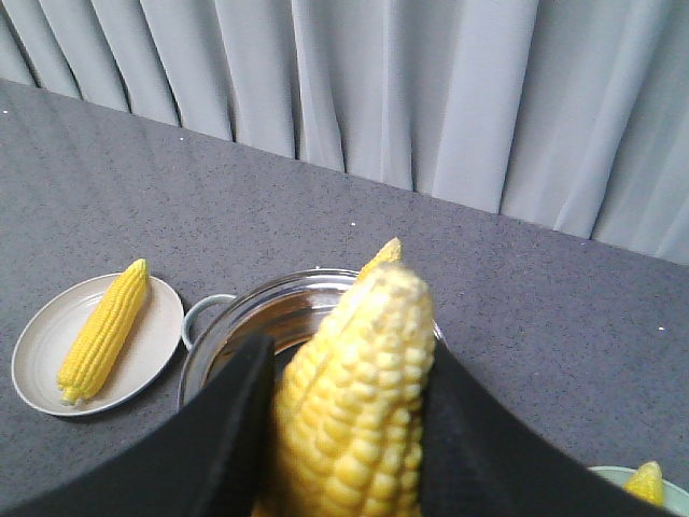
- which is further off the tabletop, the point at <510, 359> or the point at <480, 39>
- The point at <480, 39>
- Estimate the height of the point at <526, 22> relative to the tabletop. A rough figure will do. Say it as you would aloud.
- Two hundred eighty-three millimetres
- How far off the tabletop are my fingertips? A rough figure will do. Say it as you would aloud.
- Four hundred twenty-nine millimetres
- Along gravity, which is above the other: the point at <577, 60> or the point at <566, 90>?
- The point at <577, 60>
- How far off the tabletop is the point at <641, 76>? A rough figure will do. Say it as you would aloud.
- Two hundred forty-three millimetres
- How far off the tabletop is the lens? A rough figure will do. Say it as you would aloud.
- Five hundred thirty-six millimetres
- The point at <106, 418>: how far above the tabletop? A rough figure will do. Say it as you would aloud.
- Zero millimetres
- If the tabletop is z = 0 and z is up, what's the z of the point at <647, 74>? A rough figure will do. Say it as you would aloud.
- Two hundred forty-three millimetres
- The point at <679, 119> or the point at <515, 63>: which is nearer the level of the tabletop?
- The point at <679, 119>
